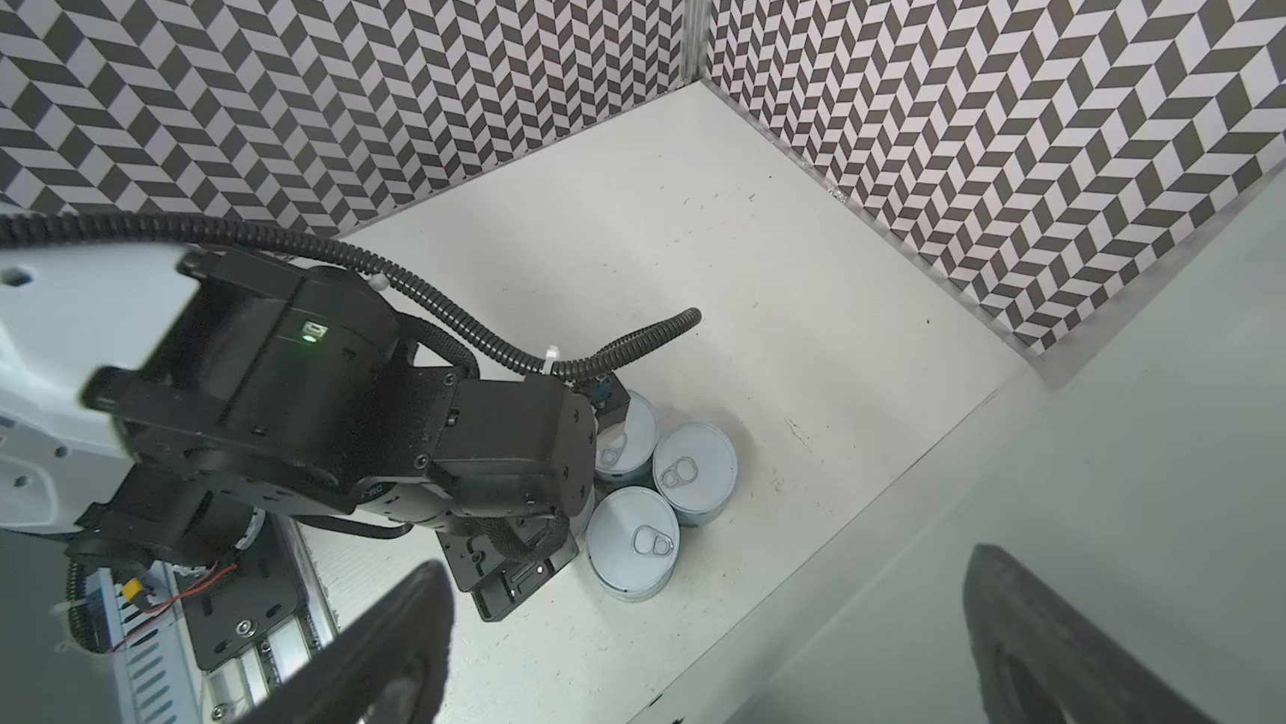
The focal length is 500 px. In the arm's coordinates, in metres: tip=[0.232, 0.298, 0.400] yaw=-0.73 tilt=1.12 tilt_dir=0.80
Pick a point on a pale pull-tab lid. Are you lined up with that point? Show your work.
Pale pull-tab lid: at (682, 472)
Where the gripper would land, going straight down: (643, 689)
Error right in the picture ≈ 0.026 m
Error up in the picture ≈ 0.140 m
Picture right, in the arm's axes = (cos(yaw), sin(yaw)) = (cos(-0.73), sin(-0.73)) = (0.745, -0.667)
Picture up, in the arm's axes = (-sin(yaw), cos(yaw)) = (0.667, 0.745)
Move = error right × picture right + error up × picture up = 0.026 × (0.745, -0.667) + 0.140 × (0.667, 0.745) = (0.113, 0.087) m
Goal = tip + move = (0.232, 0.298) + (0.113, 0.087) = (0.345, 0.385) m
Length of the move = √(0.113² + 0.087²) = 0.143 m
Lined up (within 0.02 m)? 0.143 ≥ 0.02, so no
